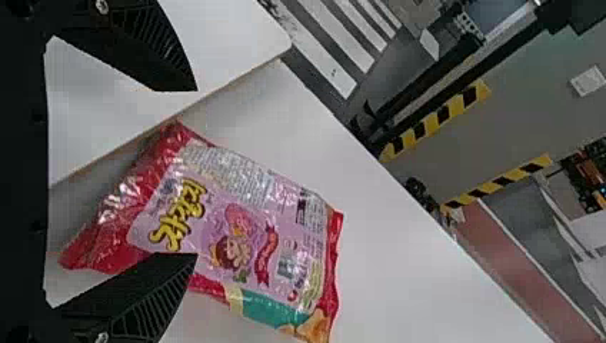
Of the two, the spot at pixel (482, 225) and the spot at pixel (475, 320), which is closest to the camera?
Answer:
spot at pixel (475, 320)
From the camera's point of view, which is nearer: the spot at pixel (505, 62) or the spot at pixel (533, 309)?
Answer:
spot at pixel (505, 62)
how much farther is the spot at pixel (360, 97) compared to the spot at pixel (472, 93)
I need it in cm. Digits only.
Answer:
69
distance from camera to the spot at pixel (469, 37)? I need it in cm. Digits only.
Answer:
216
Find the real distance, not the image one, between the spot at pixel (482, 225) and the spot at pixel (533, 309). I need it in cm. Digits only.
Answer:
85
